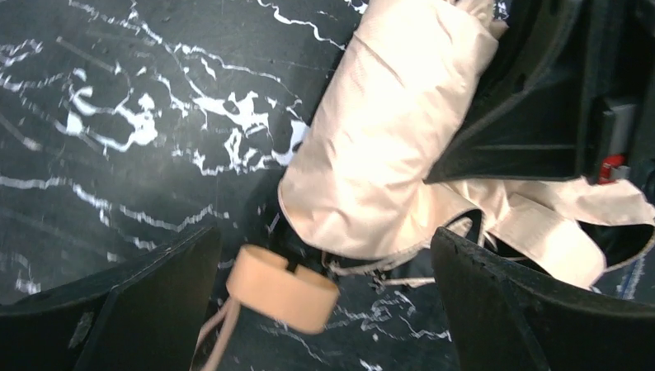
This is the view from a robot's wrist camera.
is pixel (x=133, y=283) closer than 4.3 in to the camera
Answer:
yes
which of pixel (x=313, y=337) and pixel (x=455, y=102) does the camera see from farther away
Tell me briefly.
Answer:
I'd go with pixel (x=313, y=337).
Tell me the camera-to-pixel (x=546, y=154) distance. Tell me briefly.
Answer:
Depth: 7.2 in.
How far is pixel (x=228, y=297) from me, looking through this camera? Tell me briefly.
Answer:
Maybe 7.7 in.
